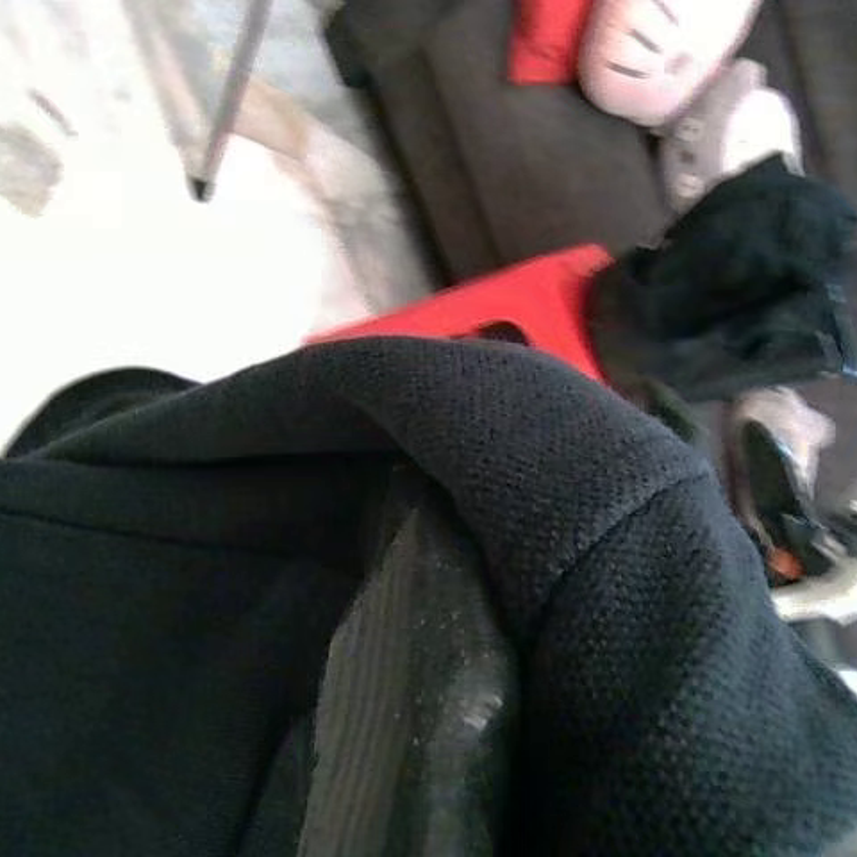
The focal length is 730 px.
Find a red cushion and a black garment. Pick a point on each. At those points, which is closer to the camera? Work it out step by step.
Red cushion: pixel (549, 25), depth ≈ 105.8 cm
Black garment: pixel (104, 607), depth ≈ 11.3 cm
Depths: 11.3 < 105.8
Closer to the camera: black garment
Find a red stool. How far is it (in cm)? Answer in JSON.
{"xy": [536, 295], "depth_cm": 94.7}
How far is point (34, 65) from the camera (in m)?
0.867
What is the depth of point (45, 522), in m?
0.119
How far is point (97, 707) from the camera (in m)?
0.111
